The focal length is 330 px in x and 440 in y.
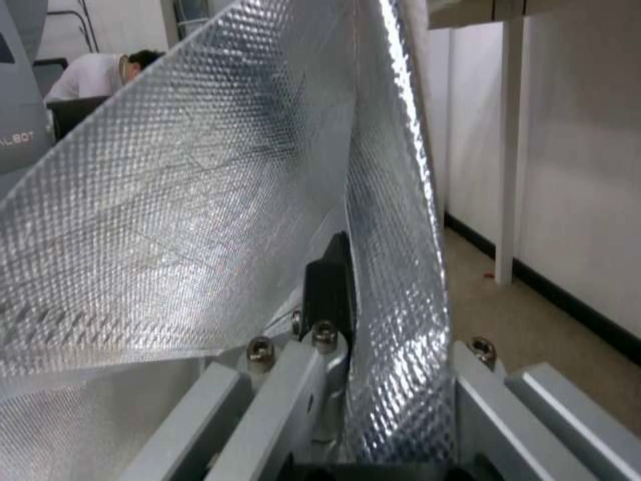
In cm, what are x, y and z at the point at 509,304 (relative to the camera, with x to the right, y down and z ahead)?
(61.5, 15.7, 107.6)

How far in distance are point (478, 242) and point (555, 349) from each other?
0.550 m

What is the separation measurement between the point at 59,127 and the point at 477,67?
4.446 feet

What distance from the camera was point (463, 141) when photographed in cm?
141.8

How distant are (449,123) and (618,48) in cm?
68.4

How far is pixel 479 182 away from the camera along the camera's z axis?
4.411 feet

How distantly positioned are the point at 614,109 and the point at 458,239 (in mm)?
710

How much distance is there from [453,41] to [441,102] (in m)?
0.187

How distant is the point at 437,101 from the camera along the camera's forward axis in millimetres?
1419

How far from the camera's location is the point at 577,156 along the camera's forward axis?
913mm

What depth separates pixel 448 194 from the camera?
1559 millimetres

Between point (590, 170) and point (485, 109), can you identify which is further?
point (485, 109)

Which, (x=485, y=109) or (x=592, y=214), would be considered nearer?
(x=592, y=214)

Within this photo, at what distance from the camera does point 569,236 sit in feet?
3.203

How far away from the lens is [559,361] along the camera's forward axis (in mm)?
866

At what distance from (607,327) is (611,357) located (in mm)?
68

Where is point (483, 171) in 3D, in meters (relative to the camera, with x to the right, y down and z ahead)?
(0.643, -0.214, 1.314)

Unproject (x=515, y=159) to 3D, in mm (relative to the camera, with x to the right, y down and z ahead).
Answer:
(608, -196, 1029)

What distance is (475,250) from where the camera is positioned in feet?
4.528

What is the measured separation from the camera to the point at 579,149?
908mm

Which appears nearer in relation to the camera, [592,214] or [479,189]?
[592,214]
